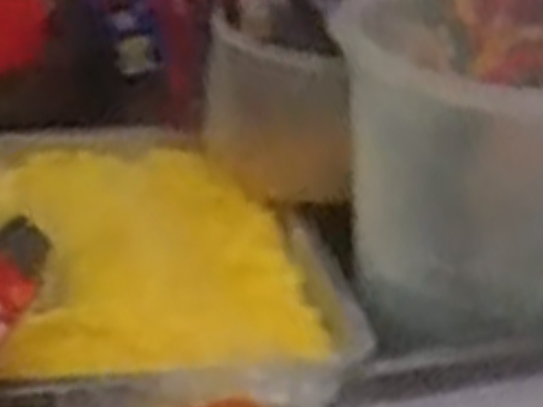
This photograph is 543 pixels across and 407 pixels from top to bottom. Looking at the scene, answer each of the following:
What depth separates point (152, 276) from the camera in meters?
1.068

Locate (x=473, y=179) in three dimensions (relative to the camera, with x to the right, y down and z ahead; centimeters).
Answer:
(14.9, -1.8, 107.5)

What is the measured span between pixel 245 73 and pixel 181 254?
7.27 inches

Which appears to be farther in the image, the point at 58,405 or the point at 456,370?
the point at 456,370

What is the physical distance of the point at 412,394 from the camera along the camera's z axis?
1.016 meters

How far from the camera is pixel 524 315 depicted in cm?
107.2

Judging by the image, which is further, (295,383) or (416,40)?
(416,40)

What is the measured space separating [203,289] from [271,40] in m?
0.242

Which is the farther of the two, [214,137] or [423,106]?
[214,137]

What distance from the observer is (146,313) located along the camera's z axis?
41.65 inches

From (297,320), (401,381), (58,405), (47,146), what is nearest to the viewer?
(58,405)

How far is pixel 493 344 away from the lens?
3.520 ft

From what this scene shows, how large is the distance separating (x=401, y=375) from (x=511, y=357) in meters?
0.100

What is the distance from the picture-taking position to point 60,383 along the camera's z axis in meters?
0.956

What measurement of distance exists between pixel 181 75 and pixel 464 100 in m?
0.519

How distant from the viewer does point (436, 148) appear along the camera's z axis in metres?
1.067

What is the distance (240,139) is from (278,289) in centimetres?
14.2

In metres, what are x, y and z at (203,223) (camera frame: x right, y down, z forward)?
(-0.054, 0.016, 1.129)

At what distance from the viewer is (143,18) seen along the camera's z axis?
1.573 meters

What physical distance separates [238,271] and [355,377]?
0.164m

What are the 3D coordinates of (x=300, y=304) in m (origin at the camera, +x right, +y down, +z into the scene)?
(0.022, 0.079, 1.124)

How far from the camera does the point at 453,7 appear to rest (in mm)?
1133

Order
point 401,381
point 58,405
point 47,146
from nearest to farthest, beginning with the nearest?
point 58,405
point 401,381
point 47,146
